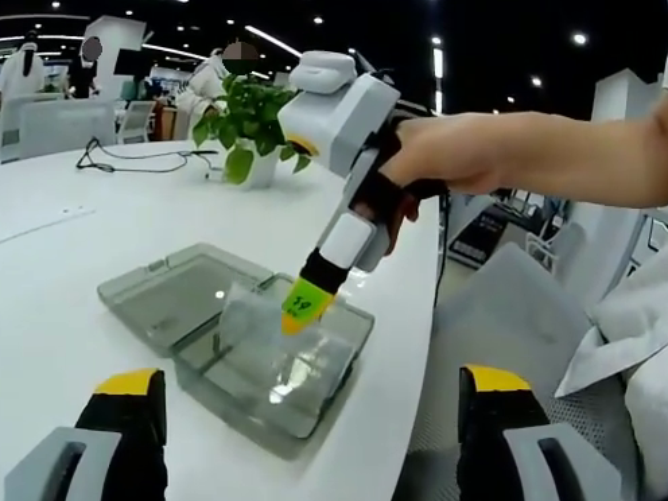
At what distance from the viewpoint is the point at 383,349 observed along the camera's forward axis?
1.014 ft

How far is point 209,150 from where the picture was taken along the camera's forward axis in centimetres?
101.2

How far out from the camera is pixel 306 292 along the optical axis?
0.175m

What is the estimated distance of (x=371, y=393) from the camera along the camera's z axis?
0.246 metres

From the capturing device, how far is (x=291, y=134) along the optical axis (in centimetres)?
18.2

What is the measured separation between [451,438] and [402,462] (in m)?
0.062

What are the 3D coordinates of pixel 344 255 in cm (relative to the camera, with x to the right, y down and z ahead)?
(0.6, 0.3, 16.4)

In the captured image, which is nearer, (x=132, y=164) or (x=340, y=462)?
(x=340, y=462)

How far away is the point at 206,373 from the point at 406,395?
0.625 feet

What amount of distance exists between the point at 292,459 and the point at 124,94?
3924 millimetres

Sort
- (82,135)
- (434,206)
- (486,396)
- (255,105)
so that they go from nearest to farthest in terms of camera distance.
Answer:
1. (486,396)
2. (255,105)
3. (82,135)
4. (434,206)

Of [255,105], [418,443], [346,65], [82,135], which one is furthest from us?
[82,135]

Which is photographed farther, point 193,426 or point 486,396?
point 193,426

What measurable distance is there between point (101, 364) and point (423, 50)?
5.041 metres

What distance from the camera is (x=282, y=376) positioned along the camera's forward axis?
0.233m

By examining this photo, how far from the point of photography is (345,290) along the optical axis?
403mm

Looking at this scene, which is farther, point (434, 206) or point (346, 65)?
point (434, 206)

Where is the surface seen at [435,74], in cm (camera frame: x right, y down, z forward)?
(185.4, -305.3, 407.1)

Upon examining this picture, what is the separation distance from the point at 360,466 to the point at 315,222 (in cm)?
50.0

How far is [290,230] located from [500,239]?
2.714 metres

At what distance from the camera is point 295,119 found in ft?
0.562

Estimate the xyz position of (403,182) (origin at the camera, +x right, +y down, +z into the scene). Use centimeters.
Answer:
(4.2, -4.0, 16.2)

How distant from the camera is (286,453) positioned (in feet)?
0.551
